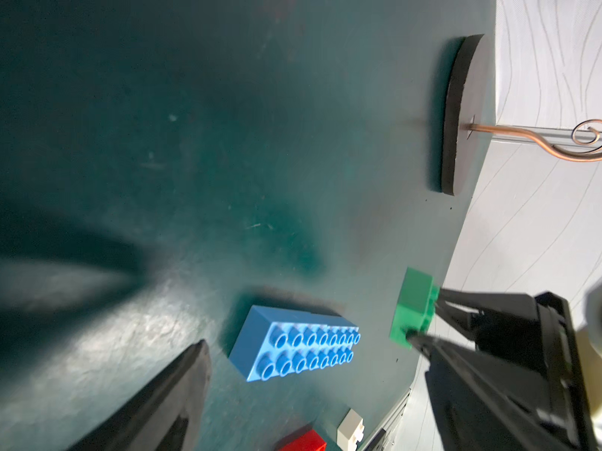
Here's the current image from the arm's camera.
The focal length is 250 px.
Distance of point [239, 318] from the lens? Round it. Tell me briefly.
14 cm, roughly.
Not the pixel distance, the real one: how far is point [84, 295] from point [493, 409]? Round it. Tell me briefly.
Approximately 12 cm.
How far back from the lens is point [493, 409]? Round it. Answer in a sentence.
It's about 6 cm away.
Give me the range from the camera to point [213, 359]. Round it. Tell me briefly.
Around 14 cm.
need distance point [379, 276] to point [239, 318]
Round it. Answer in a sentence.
I get 19 cm.
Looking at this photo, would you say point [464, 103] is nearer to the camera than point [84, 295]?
No.
